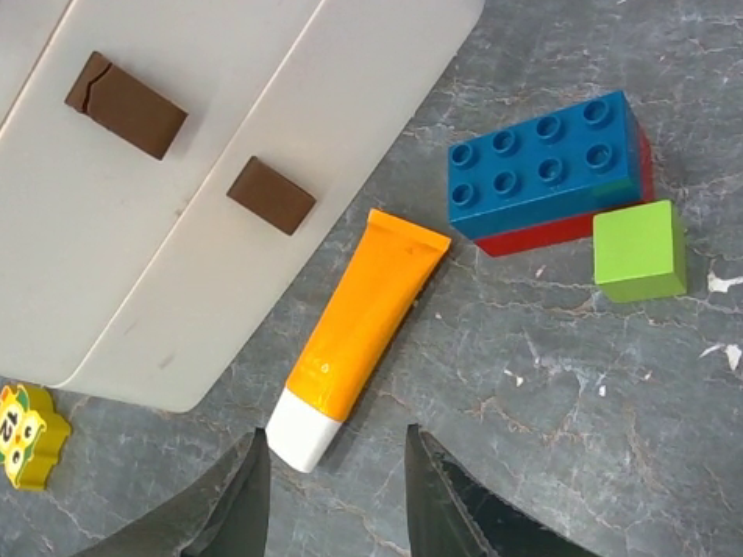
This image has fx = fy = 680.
Input: Sliding the blue brick at (551, 170) away from the white cap at (303, 429)? Push it left or right, as the camera sees it?
Output: right
Input: Sweeping a sheet leftward across the whole view, which ends up covered last: the white cap at (303, 429) or the lime brick at (637, 233)?
Output: the white cap
Input: Turn the image a quarter turn counterclockwise. Which of the lime brick at (637, 233) or the white cap at (303, 429) would then be further right?
Output: the white cap
Input: Which side edge of the image, left or right, would the lime brick at (637, 233) reach first if pushed sideways along the shortest route out?
Output: right
Input: A stop to keep the blue brick at (551, 170) from being dragged toward the gripper should go on which side of the blue brick at (551, 170), left or right, in the camera's view?
Output: left
